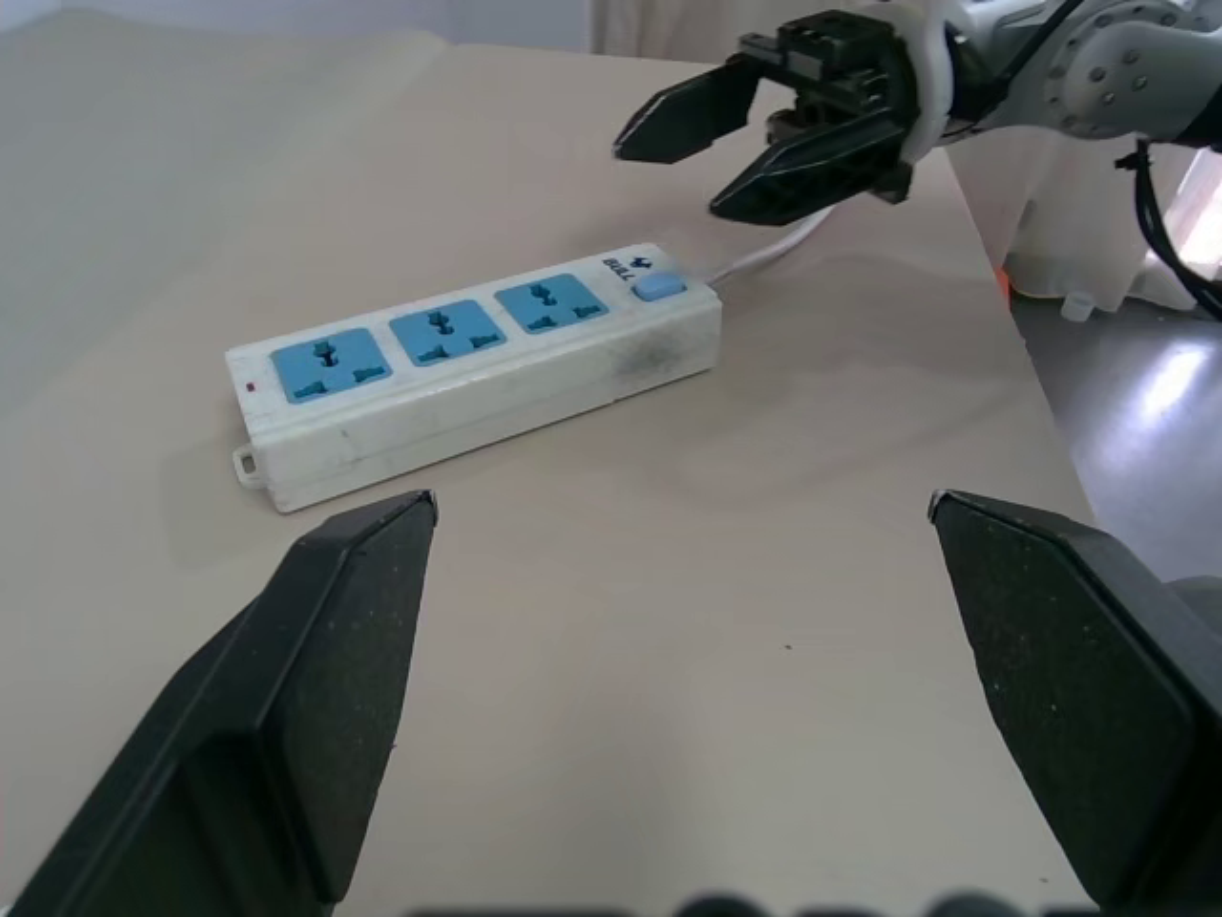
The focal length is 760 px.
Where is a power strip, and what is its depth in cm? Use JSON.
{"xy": [354, 402], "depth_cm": 24.5}
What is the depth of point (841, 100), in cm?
28.0
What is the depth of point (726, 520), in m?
0.25
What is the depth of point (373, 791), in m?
0.08
